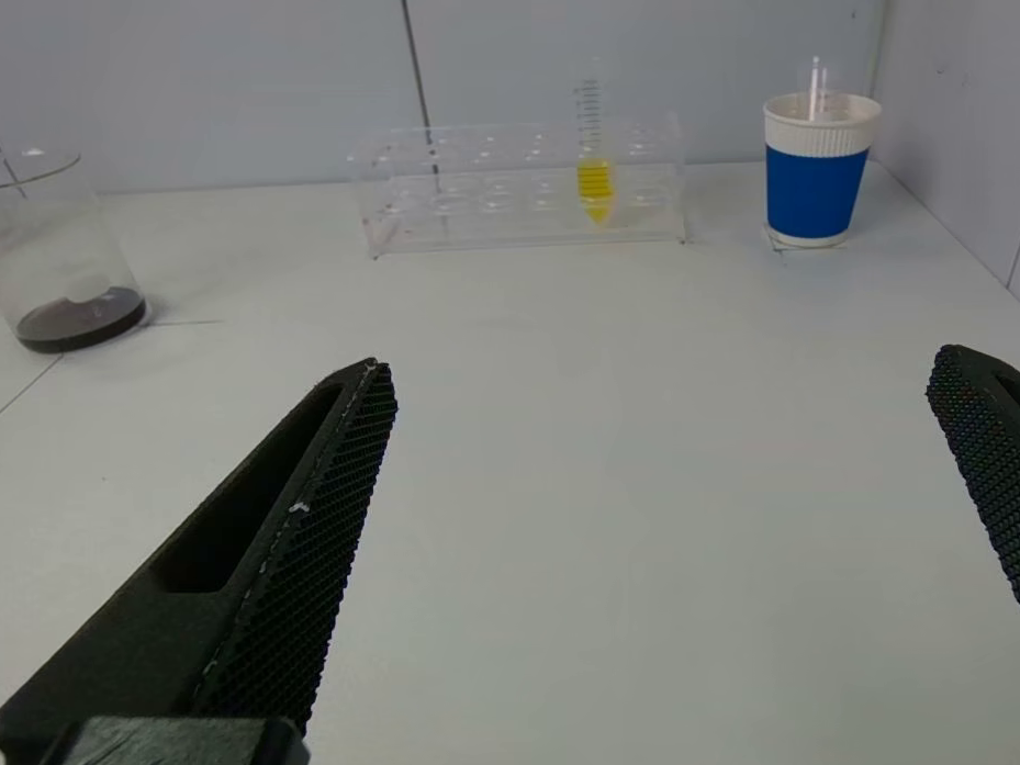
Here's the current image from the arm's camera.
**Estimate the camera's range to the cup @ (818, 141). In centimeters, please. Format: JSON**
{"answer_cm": 45.8}

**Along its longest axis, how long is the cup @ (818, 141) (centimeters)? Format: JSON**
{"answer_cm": 10.5}

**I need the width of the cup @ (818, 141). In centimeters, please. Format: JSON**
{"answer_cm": 6.3}

